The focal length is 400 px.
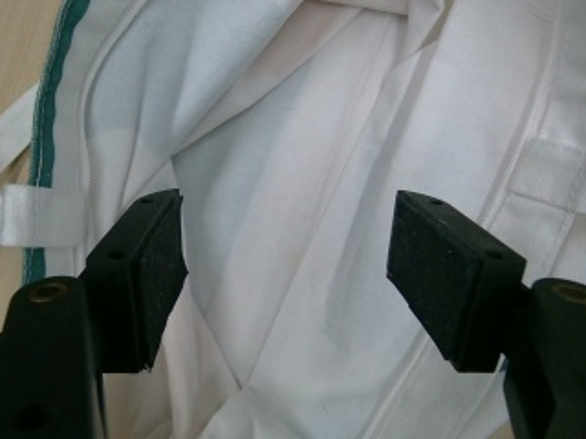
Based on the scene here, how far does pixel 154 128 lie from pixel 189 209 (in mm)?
53

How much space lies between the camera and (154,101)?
20.1 centimetres

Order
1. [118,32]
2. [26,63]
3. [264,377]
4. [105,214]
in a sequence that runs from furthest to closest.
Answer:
1. [26,63]
2. [264,377]
3. [105,214]
4. [118,32]

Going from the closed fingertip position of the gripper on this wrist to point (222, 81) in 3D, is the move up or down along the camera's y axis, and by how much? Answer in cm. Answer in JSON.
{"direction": "up", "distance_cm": 7.2}

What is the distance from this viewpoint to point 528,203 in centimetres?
17.1

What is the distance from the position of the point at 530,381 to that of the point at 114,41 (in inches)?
7.67

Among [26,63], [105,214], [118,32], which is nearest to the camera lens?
[118,32]

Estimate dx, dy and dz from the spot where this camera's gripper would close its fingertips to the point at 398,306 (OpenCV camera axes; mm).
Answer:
(48, 39, 79)

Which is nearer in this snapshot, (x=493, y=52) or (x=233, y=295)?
(x=493, y=52)

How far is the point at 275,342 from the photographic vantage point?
21.8 cm

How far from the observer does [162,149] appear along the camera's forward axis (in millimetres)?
207

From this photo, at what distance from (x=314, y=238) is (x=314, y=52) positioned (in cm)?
10.8

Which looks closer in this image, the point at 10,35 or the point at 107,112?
the point at 107,112

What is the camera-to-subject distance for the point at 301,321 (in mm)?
216

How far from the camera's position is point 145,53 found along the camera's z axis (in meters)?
0.190

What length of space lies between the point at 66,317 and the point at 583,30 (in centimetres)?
19.2

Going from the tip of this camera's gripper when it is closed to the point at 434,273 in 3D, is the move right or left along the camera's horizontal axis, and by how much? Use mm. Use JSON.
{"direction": "right", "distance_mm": 31}

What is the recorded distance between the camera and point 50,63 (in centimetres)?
14.6

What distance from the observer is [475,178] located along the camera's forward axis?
18.5cm

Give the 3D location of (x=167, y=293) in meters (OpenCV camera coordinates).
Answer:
(-0.031, 0.018, 0.095)

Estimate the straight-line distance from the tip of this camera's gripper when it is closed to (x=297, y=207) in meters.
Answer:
0.113

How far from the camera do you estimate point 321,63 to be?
0.754ft

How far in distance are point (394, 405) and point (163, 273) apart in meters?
0.141

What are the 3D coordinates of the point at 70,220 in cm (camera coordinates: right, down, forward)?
(-9.4, 0.0, 16.1)

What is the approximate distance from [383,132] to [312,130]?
0.040 m

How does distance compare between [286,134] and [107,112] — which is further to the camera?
[286,134]

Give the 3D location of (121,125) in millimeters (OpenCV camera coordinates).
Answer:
(-85, -47, 192)
